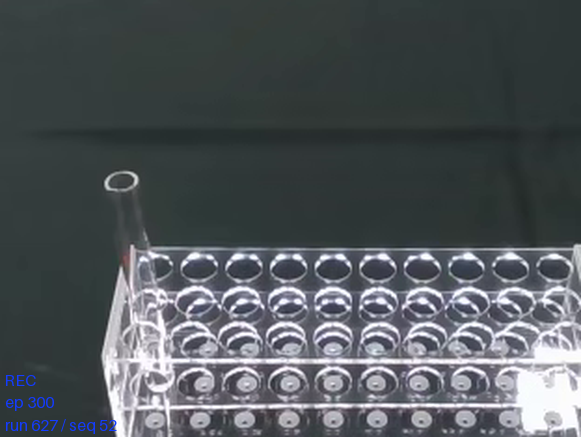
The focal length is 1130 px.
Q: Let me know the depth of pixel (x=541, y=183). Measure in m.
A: 0.766 m
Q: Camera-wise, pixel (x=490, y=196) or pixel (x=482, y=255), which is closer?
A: pixel (x=482, y=255)
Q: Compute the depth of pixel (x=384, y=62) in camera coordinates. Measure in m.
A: 0.873 m
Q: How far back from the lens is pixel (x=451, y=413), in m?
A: 0.614 m
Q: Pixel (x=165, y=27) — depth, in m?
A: 0.913 m
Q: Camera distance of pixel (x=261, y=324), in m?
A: 0.606 m
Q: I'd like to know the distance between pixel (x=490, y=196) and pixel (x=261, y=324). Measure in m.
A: 0.223 m
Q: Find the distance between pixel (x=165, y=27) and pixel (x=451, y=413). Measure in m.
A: 0.437 m
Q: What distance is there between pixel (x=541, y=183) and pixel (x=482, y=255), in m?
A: 0.168 m
